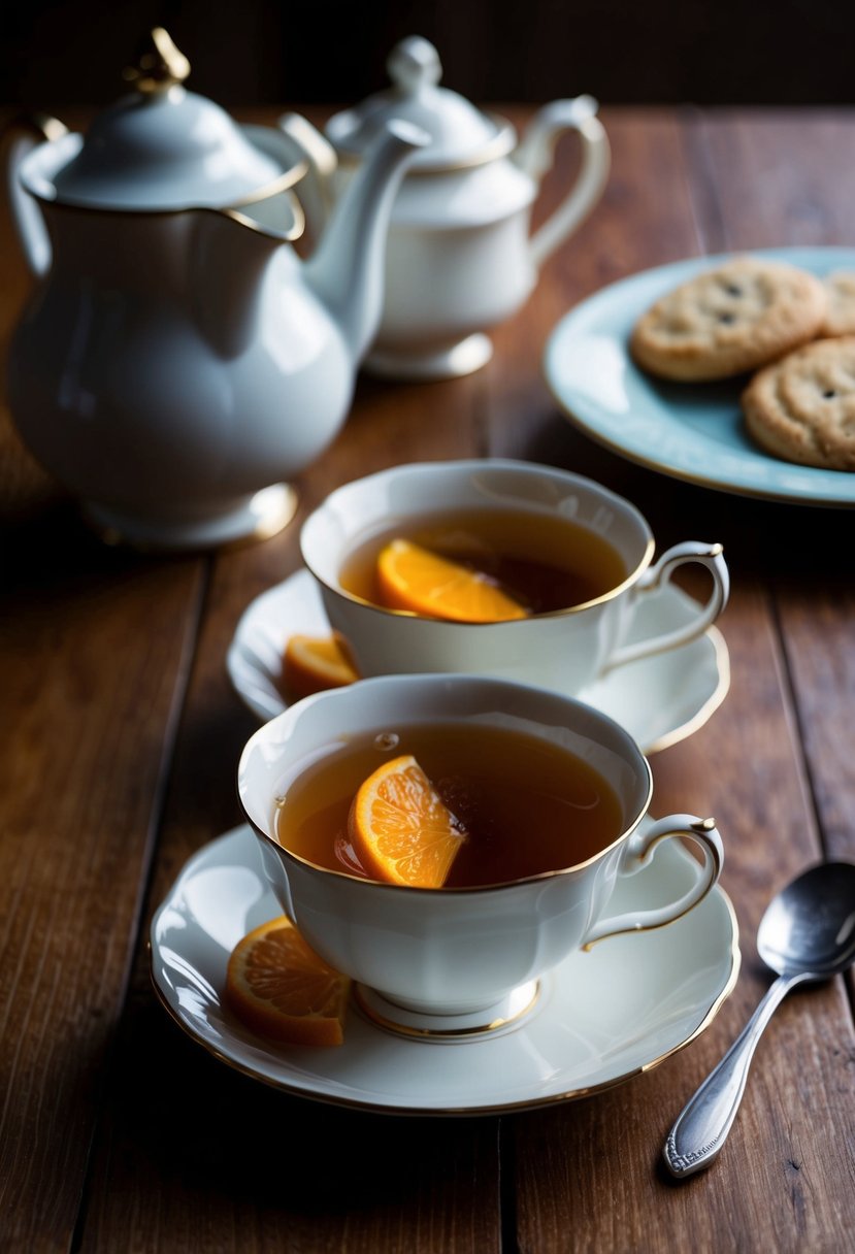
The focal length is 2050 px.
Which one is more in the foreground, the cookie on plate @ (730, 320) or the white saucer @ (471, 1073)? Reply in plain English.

Comparing the cookie on plate @ (730, 320) with the white saucer @ (471, 1073), the nearer to the camera is the white saucer.

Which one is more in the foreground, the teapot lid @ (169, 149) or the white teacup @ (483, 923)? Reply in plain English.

Comparing the teapot lid @ (169, 149) with the white teacup @ (483, 923), the nearer to the camera is the white teacup.

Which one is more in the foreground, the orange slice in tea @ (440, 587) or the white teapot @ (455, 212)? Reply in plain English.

Comparing the orange slice in tea @ (440, 587) with the white teapot @ (455, 212), the nearer to the camera is the orange slice in tea.

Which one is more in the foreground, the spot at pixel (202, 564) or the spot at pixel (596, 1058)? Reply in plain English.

Comparing the spot at pixel (202, 564) with the spot at pixel (596, 1058), the nearer to the camera is the spot at pixel (596, 1058).

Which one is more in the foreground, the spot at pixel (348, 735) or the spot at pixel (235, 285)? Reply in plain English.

Comparing the spot at pixel (348, 735) with the spot at pixel (235, 285), the nearer to the camera is the spot at pixel (348, 735).

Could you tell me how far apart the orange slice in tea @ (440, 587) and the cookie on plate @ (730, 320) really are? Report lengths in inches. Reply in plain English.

The orange slice in tea @ (440, 587) and the cookie on plate @ (730, 320) are 8.8 inches apart.

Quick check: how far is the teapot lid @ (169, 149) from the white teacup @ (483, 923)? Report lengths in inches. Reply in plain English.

The distance from the teapot lid @ (169, 149) to the white teacup @ (483, 923) is 12.6 inches.

